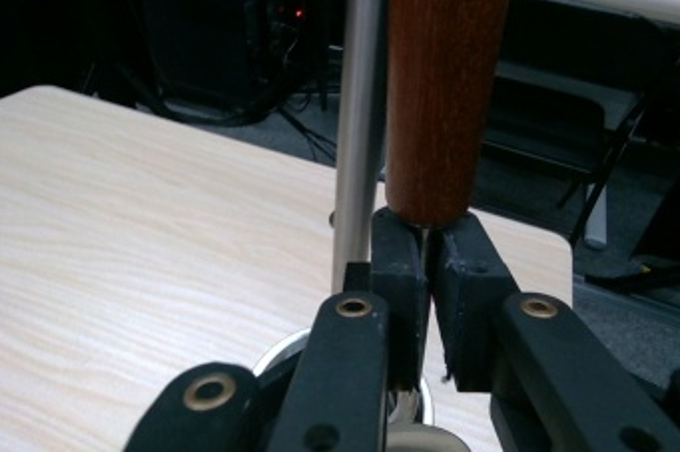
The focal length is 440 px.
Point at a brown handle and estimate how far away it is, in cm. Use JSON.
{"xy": [445, 6], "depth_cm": 6.9}
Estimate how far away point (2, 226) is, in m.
0.446
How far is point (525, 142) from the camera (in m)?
1.121
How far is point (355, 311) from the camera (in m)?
0.071
